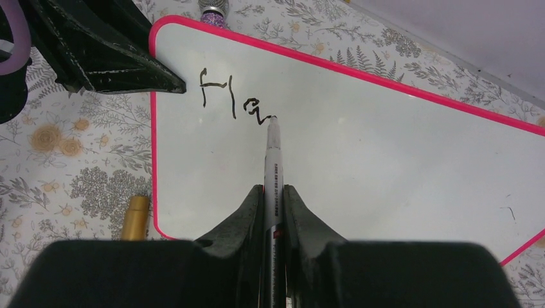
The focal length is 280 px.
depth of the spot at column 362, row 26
In this image, the depth of the spot at column 362, row 26 is roughly 51.1cm.
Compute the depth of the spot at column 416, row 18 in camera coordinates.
The estimated depth of the spot at column 416, row 18 from the camera is 50.5cm.
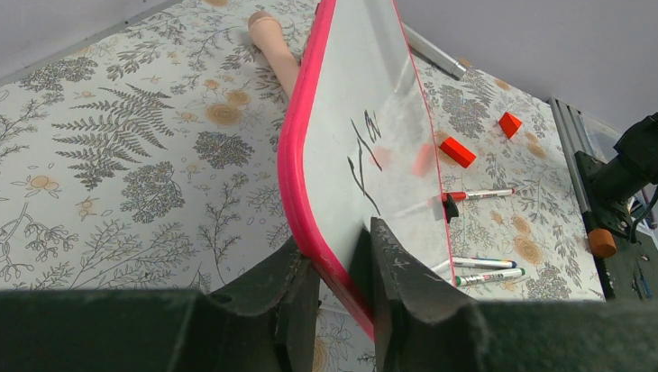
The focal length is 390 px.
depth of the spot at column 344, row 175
In this image, the depth of the spot at column 344, row 175 is roughly 13.8cm.
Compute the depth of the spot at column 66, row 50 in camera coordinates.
The estimated depth of the spot at column 66, row 50 from the camera is 45.4cm.
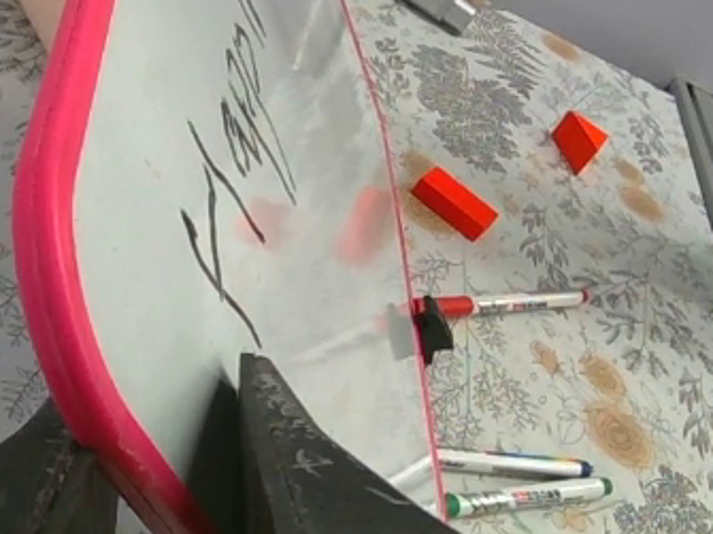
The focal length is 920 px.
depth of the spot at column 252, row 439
In this image, the depth of the spot at column 252, row 439 is roughly 11.0cm.
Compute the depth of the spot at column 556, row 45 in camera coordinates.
The estimated depth of the spot at column 556, row 45 from the camera is 87.9cm.
